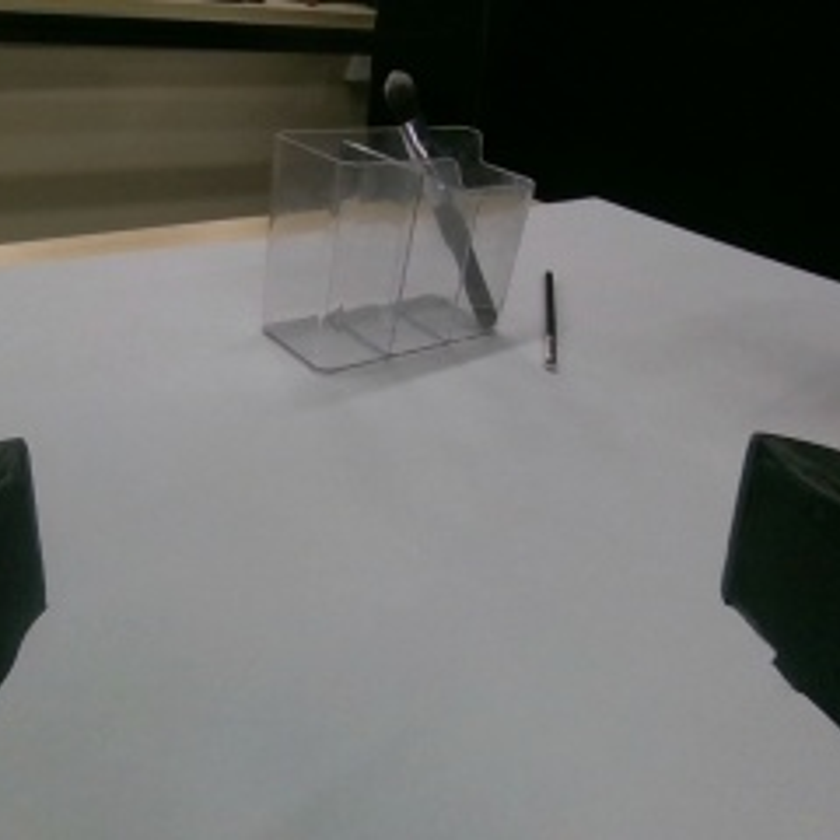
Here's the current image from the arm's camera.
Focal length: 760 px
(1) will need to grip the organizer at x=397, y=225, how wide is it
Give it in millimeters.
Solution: 130 mm.
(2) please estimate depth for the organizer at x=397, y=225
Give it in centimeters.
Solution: 34.5 cm.
